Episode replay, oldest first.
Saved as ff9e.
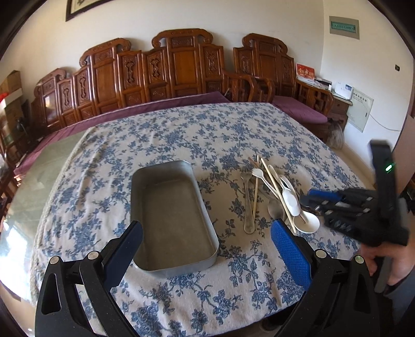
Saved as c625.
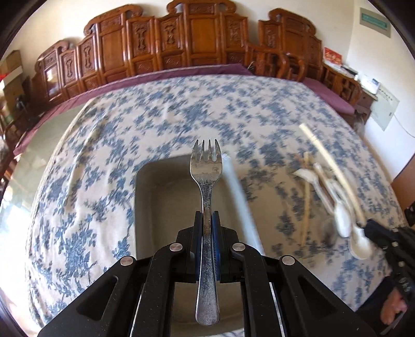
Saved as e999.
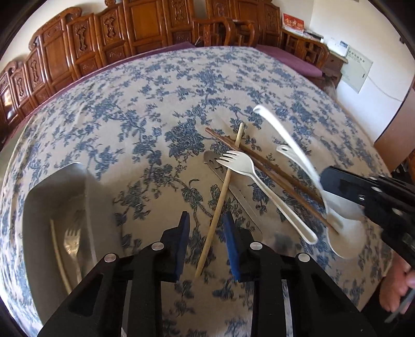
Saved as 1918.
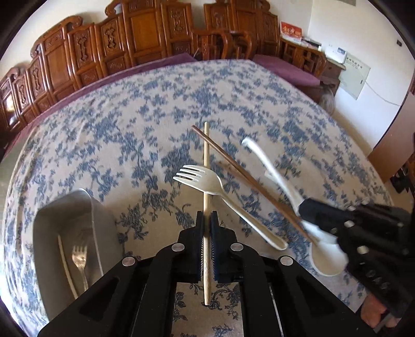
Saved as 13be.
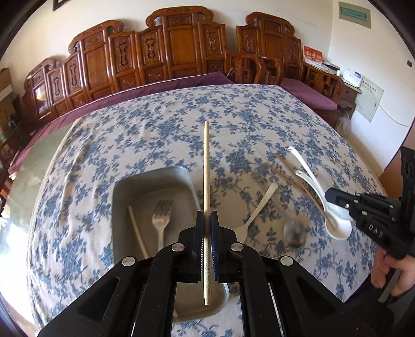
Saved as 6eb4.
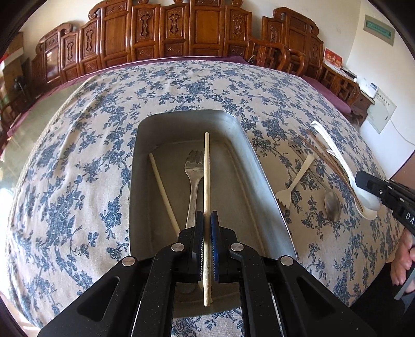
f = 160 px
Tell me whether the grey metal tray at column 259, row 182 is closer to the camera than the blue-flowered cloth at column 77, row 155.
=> yes
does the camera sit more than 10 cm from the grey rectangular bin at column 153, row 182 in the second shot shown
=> yes
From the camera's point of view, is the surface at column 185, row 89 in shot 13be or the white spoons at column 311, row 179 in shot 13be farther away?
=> surface at column 185, row 89 in shot 13be
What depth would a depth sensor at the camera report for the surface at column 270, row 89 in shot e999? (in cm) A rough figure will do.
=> 28
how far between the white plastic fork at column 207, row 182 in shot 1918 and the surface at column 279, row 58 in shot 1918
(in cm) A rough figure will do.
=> 146
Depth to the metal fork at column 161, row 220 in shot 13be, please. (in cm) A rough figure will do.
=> 22
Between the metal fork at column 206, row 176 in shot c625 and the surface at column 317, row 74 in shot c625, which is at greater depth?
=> surface at column 317, row 74 in shot c625
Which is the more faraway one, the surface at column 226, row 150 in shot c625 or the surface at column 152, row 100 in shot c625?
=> surface at column 152, row 100 in shot c625
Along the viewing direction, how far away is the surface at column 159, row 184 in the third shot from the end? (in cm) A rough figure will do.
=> 20
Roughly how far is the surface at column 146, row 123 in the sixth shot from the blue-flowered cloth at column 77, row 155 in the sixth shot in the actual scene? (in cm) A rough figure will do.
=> 15
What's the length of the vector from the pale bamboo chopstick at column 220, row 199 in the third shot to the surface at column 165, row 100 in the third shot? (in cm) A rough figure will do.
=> 20
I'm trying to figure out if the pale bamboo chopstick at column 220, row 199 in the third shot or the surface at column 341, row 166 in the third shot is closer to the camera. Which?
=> pale bamboo chopstick at column 220, row 199 in the third shot
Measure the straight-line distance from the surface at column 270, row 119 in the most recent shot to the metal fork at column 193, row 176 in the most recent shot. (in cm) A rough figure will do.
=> 22
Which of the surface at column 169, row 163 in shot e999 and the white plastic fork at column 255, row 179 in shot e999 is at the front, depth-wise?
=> white plastic fork at column 255, row 179 in shot e999
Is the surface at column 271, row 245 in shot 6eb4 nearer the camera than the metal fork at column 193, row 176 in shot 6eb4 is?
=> yes
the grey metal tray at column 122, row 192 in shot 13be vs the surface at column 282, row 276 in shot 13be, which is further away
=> grey metal tray at column 122, row 192 in shot 13be
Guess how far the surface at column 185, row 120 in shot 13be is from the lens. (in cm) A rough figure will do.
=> 42
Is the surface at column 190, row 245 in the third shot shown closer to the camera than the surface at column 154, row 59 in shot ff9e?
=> yes
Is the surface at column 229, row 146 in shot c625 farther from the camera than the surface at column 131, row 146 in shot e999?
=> yes
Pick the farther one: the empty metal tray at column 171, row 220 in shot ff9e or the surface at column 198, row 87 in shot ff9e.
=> surface at column 198, row 87 in shot ff9e
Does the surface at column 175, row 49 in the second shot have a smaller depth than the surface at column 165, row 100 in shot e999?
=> no
